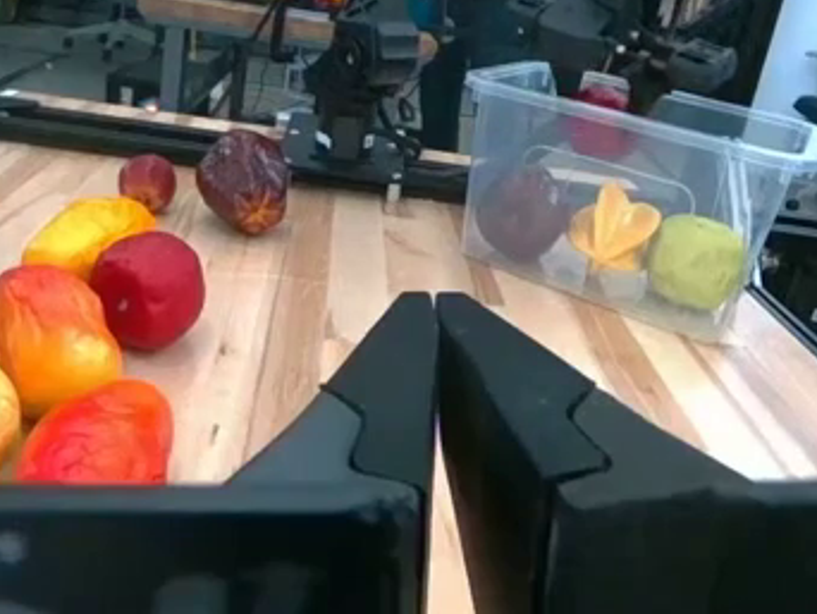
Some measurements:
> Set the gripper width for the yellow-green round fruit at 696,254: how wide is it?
2.4 inches
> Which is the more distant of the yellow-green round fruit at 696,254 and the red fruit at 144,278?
the yellow-green round fruit
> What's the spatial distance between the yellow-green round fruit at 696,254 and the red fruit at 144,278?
14.8 inches
